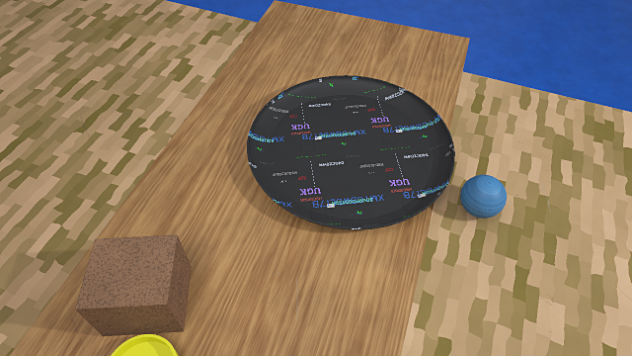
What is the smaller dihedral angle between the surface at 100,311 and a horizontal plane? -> Roughly 88°
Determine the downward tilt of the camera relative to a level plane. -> Roughly 51°
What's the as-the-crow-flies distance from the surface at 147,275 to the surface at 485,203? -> Roughly 11.9 inches
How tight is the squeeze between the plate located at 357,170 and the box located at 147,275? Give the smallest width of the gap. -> Roughly 3.8 inches
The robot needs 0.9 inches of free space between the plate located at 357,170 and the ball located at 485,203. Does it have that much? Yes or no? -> No
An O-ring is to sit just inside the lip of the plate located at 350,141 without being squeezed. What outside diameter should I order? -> Roughly 8.7 inches
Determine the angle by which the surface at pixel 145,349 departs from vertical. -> Roughly 90°
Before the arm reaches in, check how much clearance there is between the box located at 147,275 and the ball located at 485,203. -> Roughly 10.4 inches
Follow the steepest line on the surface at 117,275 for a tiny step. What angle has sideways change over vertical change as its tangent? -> Roughly 90°
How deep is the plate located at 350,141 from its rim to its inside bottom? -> Roughly 0.5 inches
